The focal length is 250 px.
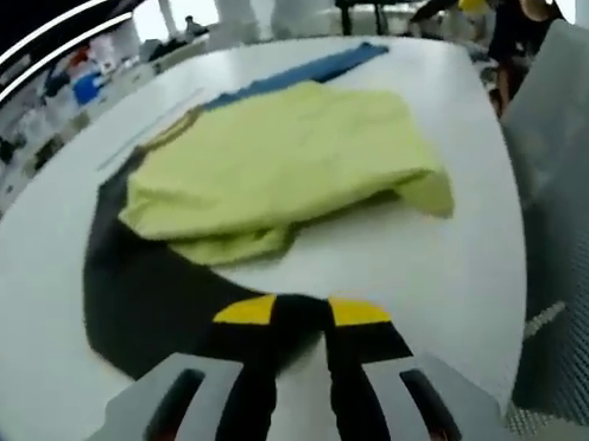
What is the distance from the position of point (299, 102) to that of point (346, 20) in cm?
78.5

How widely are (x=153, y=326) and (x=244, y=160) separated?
173 millimetres

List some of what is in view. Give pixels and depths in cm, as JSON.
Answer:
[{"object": "dark grey sleeve", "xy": [147, 281], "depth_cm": 17.0}]

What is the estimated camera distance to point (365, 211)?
0.586ft

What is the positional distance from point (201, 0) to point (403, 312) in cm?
578.9

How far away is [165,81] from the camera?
71.9 cm

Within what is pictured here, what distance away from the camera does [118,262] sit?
0.186 metres

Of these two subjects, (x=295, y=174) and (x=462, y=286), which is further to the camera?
(x=295, y=174)

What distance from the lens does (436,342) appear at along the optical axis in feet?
0.360

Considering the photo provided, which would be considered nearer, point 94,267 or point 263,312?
point 263,312

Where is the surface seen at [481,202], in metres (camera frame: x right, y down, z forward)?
(0.146, -0.010, 0.157)

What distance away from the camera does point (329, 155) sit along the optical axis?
193 millimetres

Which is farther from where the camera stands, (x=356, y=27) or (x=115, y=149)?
(x=356, y=27)

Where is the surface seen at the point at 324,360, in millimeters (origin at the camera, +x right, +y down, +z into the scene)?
(16, 76, 120)

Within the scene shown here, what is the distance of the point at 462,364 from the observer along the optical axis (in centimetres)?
9.6

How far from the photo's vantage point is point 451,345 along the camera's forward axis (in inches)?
4.15

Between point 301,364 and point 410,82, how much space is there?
1.270 feet

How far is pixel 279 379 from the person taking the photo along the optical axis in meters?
0.117
